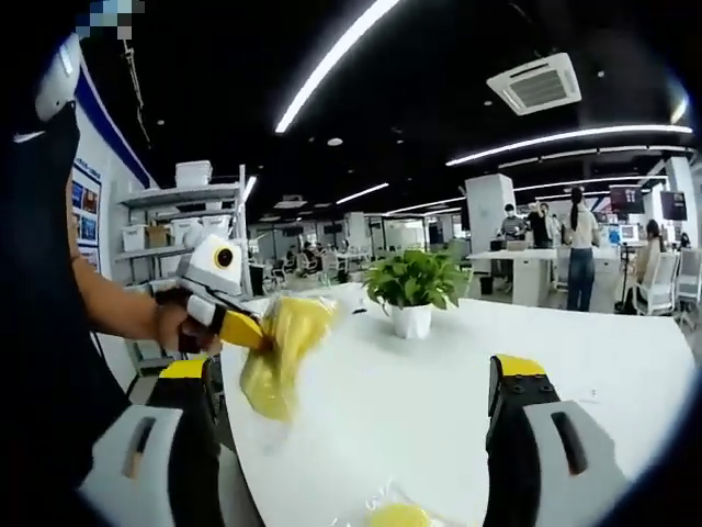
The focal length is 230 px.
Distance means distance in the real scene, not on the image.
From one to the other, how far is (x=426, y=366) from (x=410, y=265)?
32.4 centimetres

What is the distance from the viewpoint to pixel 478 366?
0.526 m

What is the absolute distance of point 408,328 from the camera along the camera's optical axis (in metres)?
0.773

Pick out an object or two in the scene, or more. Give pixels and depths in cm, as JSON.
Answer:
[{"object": "table", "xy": [439, 395], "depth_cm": 44.1}]

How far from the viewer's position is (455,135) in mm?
3033

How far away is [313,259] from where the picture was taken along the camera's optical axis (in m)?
5.626

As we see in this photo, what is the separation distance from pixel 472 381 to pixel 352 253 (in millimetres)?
4977

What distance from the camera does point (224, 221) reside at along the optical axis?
1960 millimetres

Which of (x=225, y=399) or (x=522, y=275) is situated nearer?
(x=225, y=399)

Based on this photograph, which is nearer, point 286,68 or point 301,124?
point 286,68

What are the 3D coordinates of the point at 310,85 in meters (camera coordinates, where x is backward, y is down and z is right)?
(-1.719, -1.671, -0.400)

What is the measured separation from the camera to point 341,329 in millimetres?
955

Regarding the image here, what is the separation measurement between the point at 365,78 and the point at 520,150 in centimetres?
359.3

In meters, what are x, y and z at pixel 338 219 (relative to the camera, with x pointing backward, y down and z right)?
(-5.776, -1.041, -0.367)

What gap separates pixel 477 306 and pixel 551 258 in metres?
2.229

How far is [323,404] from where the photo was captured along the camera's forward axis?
17.94 inches

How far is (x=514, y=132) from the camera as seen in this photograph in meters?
2.563

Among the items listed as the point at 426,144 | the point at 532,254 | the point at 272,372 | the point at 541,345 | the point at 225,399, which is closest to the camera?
the point at 272,372
